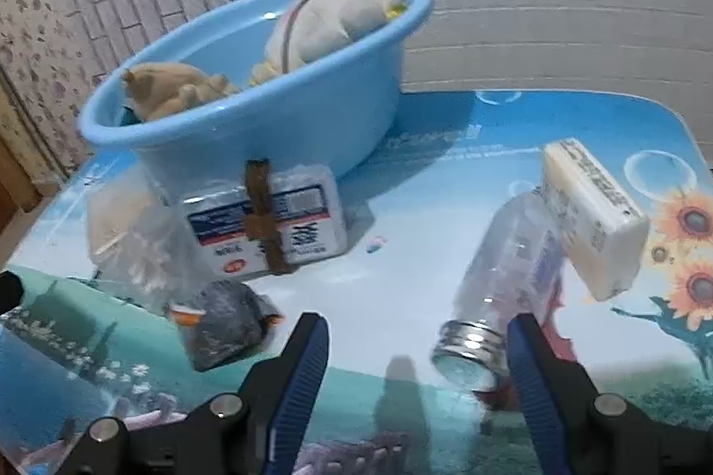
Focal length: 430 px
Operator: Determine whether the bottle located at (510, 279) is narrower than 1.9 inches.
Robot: Yes.
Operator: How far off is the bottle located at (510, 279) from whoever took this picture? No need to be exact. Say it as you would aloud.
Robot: Six inches.
